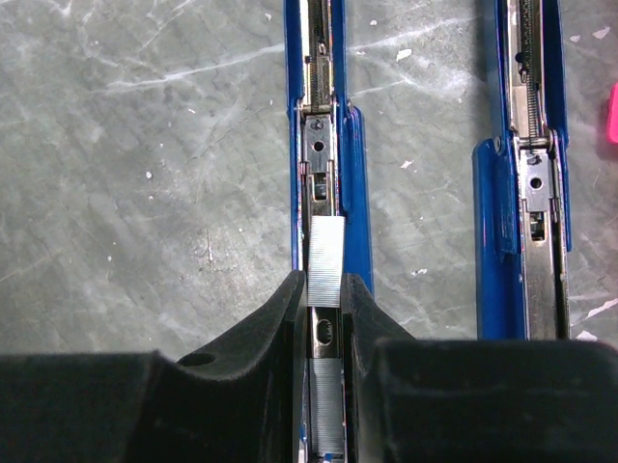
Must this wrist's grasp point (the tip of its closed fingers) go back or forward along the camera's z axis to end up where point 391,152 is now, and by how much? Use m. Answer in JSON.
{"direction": "forward", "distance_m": 0.032}

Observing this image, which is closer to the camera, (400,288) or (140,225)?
(400,288)

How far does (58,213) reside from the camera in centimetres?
21.5

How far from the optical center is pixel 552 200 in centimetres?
14.4

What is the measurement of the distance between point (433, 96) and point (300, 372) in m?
0.129

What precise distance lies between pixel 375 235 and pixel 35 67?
0.620 ft

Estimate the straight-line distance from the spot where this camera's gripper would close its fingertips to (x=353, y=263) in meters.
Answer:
0.026

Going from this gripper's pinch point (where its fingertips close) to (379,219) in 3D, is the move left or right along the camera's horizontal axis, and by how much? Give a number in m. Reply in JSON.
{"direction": "right", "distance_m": 0.024}

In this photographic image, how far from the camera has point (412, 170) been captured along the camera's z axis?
0.179m

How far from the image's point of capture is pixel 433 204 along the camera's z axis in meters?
0.177

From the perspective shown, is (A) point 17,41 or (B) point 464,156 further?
(A) point 17,41

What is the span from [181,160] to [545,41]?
6.35 inches

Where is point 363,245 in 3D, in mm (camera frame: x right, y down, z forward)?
(23, 6, 176)

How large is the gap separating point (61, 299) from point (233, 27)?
0.509 feet

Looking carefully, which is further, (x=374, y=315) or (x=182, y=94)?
(x=182, y=94)

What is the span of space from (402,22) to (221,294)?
0.147 m

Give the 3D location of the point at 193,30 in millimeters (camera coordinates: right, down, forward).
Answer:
(-54, -95, 202)

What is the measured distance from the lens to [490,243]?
0.165 meters

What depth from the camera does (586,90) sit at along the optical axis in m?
0.165

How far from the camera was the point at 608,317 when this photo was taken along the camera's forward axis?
16.2 centimetres

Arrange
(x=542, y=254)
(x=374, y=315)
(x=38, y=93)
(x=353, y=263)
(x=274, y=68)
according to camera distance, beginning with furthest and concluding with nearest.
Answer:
(x=38, y=93), (x=274, y=68), (x=353, y=263), (x=542, y=254), (x=374, y=315)

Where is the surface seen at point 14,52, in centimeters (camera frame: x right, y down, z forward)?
(-14.7, -9.0, 22.1)

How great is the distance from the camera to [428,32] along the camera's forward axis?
17.9 centimetres

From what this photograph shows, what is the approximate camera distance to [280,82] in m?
0.192

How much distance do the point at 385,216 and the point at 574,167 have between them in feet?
0.267

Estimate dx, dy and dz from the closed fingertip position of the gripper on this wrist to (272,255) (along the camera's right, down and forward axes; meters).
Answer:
(-0.023, -0.007, 0.043)

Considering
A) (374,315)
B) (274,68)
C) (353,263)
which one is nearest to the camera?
(374,315)
